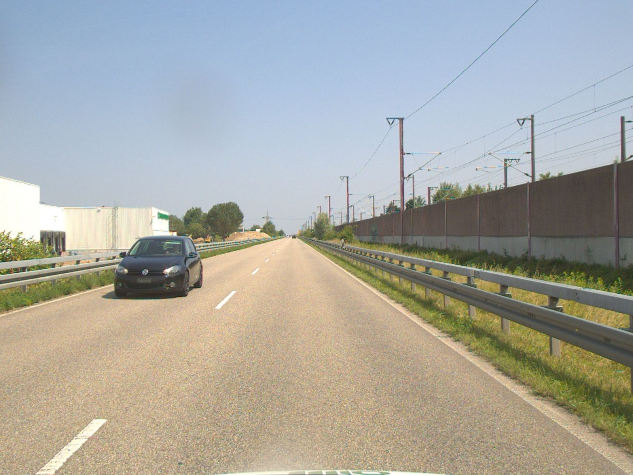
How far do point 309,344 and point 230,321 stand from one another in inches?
105

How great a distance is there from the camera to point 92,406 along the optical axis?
5713 millimetres

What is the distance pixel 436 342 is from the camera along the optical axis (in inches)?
369

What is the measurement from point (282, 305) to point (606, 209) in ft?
41.3

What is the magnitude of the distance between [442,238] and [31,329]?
3624 centimetres

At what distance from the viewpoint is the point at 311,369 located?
7.36 m

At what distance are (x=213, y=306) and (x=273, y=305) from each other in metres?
1.32

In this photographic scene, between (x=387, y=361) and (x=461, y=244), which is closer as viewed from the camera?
(x=387, y=361)

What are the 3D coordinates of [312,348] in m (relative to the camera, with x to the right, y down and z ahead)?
(-0.06, 1.45, 8.75)

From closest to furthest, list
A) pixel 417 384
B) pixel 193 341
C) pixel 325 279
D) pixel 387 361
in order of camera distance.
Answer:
pixel 417 384
pixel 387 361
pixel 193 341
pixel 325 279

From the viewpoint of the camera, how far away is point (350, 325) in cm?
1107

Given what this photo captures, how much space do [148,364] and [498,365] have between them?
13.6 feet

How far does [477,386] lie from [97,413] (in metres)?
3.74

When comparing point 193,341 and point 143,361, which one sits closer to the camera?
point 143,361

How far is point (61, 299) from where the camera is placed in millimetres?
15170

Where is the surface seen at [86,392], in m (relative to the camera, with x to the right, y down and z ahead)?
(-2.23, 1.43, 6.16)

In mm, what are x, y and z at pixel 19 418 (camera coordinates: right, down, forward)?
(-2478, 1436, 5290)

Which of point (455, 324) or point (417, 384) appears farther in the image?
point (455, 324)

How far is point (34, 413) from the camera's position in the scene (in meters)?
5.46

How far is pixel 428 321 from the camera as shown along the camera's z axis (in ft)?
38.3

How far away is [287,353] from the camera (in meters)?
8.41

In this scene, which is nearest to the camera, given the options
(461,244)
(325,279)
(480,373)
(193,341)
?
(480,373)

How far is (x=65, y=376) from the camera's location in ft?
22.8
